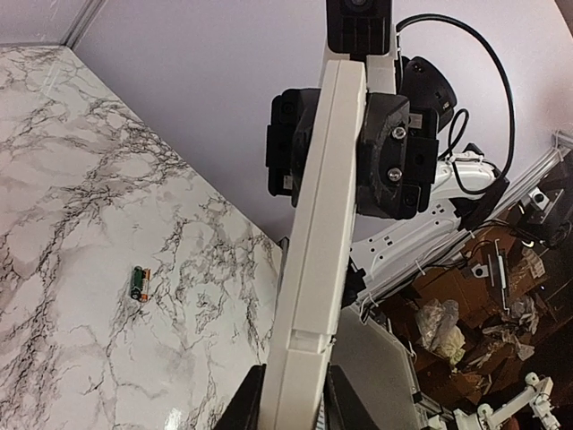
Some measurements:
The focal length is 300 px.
(1) lateral offset of the dark green battery from the gripper fingers? Reply in plain English.
Solution: Measured sideways from the fingers, the position of the dark green battery is 17.9 centimeters to the left.
(2) tcp to the dark green battery along the approach axis, how far
Reply in plain English.
Solution: The fingertips would draw level with the dark green battery after a forward move of 18.6 centimeters.
